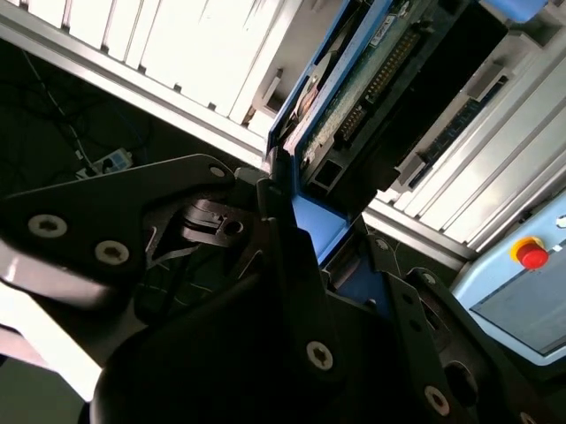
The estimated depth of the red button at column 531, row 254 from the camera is 15.4in.
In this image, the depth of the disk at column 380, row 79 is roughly 4.6in.
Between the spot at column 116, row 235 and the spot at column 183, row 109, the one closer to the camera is the spot at column 116, row 235.
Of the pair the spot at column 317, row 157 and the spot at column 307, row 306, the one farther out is the spot at column 317, row 157.
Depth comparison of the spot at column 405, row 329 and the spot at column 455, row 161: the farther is the spot at column 455, row 161.
